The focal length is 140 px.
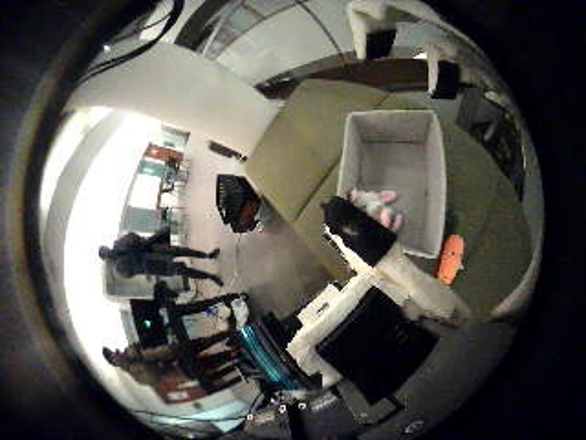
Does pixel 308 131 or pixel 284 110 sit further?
pixel 284 110

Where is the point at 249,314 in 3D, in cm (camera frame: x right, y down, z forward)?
(-47.0, 112.6, 135.5)

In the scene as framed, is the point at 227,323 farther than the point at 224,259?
No

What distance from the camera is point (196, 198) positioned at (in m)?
2.996

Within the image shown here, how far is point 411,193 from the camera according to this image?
1.054 ft

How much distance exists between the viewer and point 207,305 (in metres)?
1.016

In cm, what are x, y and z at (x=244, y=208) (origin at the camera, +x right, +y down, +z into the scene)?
(-35.4, -6.9, 103.0)

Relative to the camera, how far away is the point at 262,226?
137.0cm

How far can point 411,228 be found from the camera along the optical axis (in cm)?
31.6

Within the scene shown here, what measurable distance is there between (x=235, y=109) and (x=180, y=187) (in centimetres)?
564.2

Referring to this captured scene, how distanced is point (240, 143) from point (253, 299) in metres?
1.526

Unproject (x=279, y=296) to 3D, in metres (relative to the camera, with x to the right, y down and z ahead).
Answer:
(-0.103, 0.716, 1.147)

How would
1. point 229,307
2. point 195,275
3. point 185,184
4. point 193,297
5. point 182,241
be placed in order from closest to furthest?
point 229,307
point 195,275
point 193,297
point 182,241
point 185,184

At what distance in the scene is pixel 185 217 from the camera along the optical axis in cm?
357.5

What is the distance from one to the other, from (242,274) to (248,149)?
1320mm

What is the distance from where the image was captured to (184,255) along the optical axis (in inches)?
61.03

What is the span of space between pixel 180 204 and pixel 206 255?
411.8 centimetres

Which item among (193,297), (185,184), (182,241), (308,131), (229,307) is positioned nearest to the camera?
(308,131)

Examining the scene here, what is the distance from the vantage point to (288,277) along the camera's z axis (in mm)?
1111

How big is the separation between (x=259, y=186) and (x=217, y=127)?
563 millimetres

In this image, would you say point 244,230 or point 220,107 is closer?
point 220,107

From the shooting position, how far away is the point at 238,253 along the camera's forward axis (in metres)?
1.572

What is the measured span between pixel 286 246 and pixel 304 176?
72.5 centimetres
